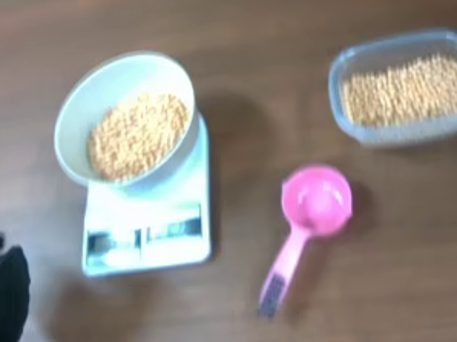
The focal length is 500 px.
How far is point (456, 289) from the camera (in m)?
0.478
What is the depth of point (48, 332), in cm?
54.8
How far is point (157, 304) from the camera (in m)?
0.537
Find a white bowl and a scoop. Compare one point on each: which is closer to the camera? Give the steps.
White bowl: at (140, 71), depth ≈ 60.7 cm
Scoop: at (316, 197), depth ≈ 53.6 cm
Compare the depths: 53.6 < 60.7
Closer: scoop
